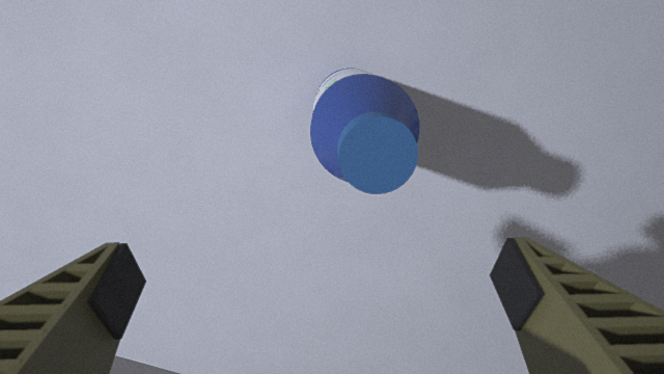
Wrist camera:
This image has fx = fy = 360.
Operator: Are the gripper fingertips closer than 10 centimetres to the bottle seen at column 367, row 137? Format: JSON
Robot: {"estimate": true}
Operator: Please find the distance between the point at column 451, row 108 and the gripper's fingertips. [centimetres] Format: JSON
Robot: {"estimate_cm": 21.5}
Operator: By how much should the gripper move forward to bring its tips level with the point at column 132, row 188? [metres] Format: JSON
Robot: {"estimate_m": 0.164}
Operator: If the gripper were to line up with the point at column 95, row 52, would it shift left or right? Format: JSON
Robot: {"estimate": "left"}
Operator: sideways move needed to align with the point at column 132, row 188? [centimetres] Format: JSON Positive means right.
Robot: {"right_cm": -15.5}
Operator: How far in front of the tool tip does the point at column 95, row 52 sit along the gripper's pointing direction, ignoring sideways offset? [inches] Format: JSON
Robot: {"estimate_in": 7.8}
